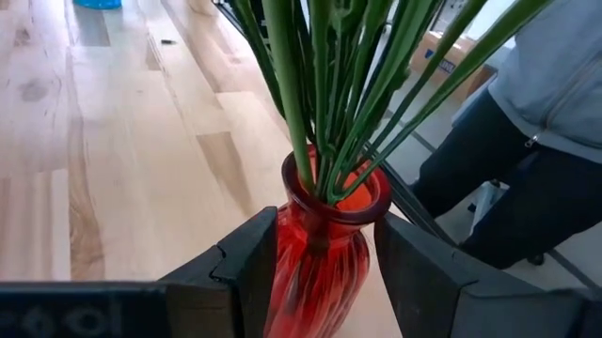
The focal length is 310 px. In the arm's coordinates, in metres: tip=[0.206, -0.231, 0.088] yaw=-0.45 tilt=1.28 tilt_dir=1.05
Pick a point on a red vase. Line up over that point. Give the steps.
Red vase: at (324, 249)
Spot straight below the gripper: (331, 224)
Gap right in the image ≈ -0.002 m
Gap up in the image ≈ -0.008 m
Image right, in the arm's axes = (cos(yaw), sin(yaw)) = (cos(-0.45), sin(-0.45)) = (0.900, -0.435)
Image up, in the arm's axes = (-sin(yaw), cos(yaw)) = (0.435, 0.900)
Move = gap right · image right + gap up · image up = -0.002 · (0.900, -0.435) + (-0.008) · (0.435, 0.900) = (-0.005, -0.006) m
Goal = tip + move = (0.206, -0.231) + (-0.005, -0.006) = (0.201, -0.237) m
Length of the move = √((-0.005)² + (-0.006)²) = 0.008 m
Lined up to begin with (within 0.02 m)? 0.008 < 0.02, so yes
